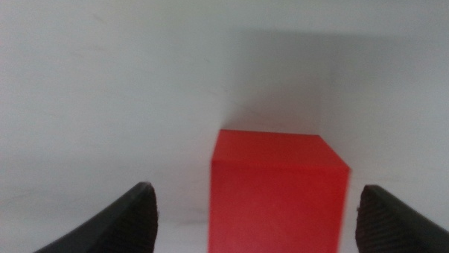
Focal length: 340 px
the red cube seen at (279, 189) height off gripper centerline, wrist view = Up: 0.009 metres.
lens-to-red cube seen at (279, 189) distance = 0.115 metres.
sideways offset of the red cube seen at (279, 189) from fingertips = Right: 0.008 metres.
